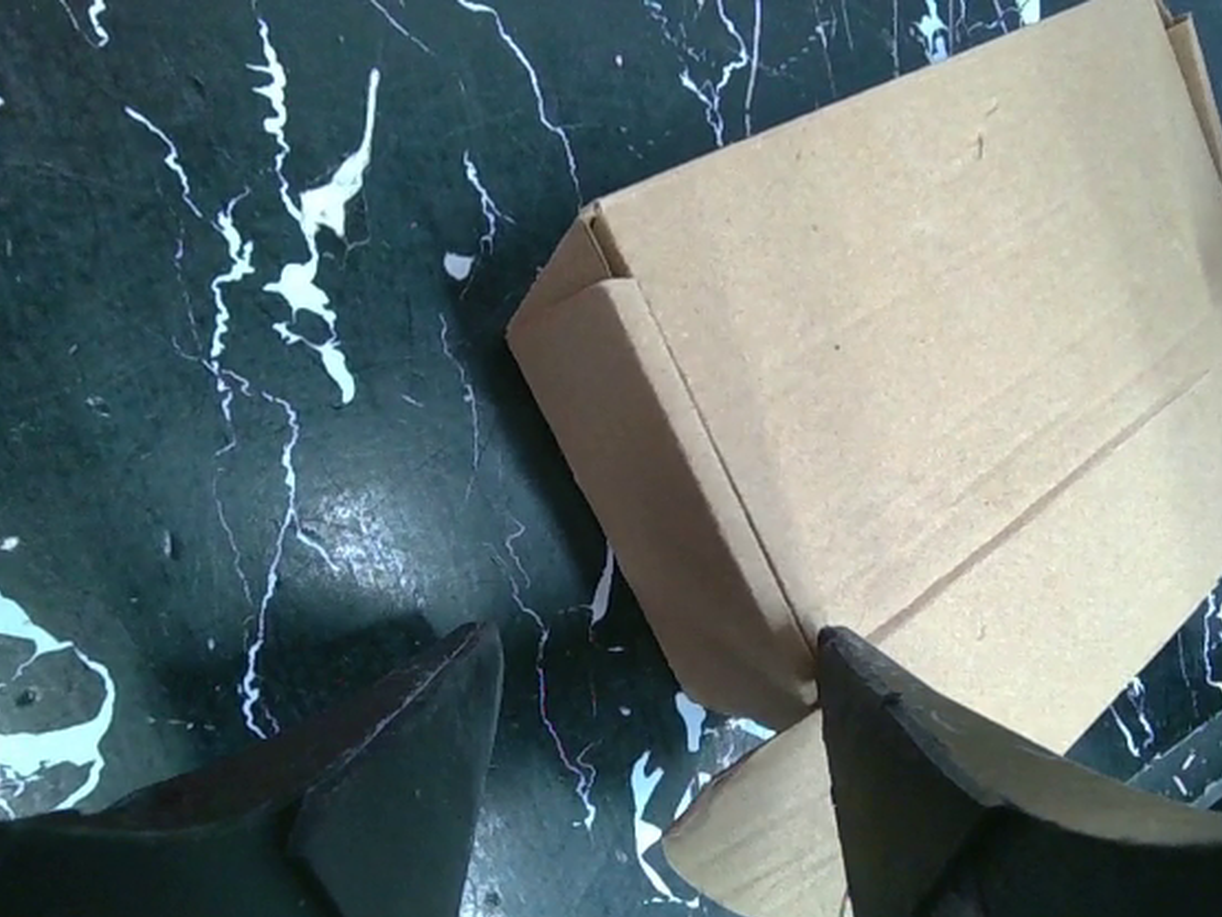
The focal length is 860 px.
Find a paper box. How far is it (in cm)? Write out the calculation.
Location: (917, 368)
Opposite edges: (819, 110), (1073, 738)
Apparent span = √((1073 − 819)² + (738 − 110)²) = 677 px
Actual span ≈ 13.9 cm
Depth = focal length × actual span / apparent span = 860 × 13.9 / 677 = 17.7 cm
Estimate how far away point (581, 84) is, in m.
0.187
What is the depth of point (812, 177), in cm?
15.5
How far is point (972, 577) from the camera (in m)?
0.168
